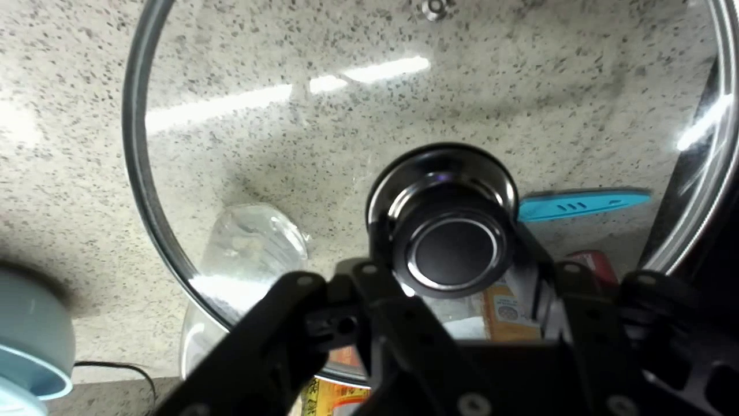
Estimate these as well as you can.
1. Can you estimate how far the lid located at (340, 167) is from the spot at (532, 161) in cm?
14.8
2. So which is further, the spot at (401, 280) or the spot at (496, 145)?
spot at (496, 145)
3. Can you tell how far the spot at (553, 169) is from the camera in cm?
32.9
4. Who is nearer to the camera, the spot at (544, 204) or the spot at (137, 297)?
spot at (544, 204)
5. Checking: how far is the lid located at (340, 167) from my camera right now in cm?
33.6
